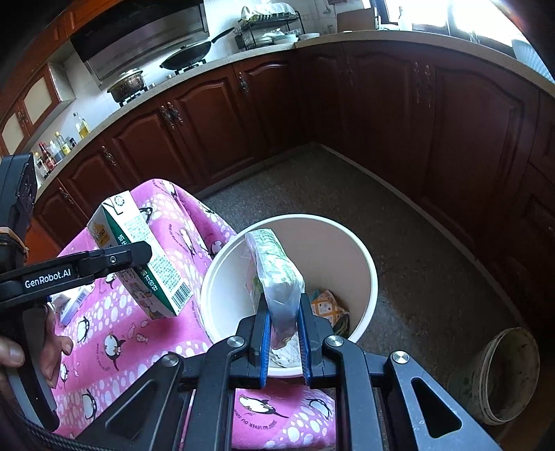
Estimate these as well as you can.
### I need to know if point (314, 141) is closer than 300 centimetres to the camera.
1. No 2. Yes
2. Yes

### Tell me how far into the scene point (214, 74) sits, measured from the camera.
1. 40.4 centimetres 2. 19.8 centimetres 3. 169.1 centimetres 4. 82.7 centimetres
4. 82.7 centimetres

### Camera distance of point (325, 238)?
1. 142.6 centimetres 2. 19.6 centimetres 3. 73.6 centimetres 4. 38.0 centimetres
4. 38.0 centimetres

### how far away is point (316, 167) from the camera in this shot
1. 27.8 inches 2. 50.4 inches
2. 50.4 inches

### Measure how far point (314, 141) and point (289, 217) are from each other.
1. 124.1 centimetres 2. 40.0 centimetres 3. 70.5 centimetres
1. 124.1 centimetres

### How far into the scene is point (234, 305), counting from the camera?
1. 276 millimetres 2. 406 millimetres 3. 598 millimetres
2. 406 millimetres

